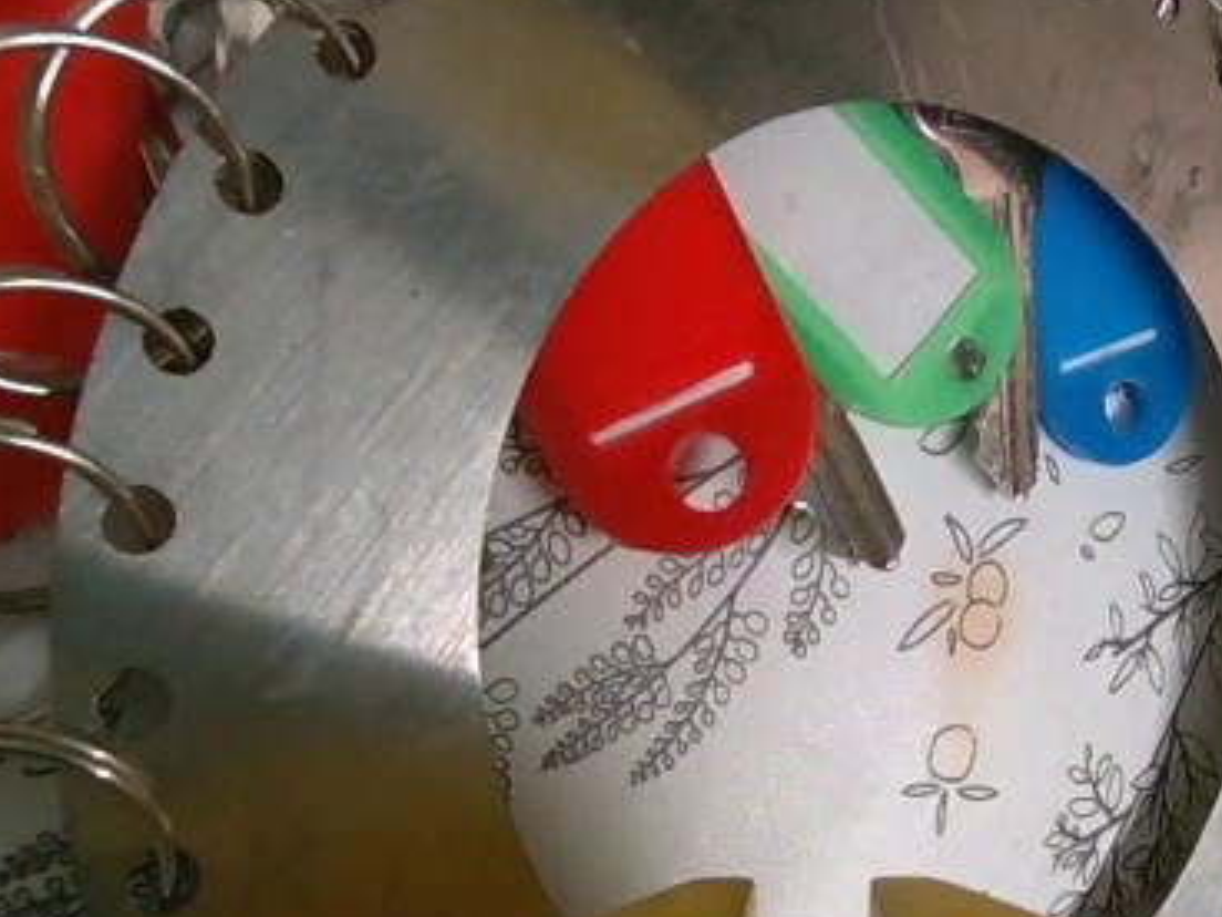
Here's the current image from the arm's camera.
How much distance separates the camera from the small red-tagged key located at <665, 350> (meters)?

About 0.102 m.

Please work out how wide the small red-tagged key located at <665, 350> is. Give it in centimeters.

About 2.2 cm.

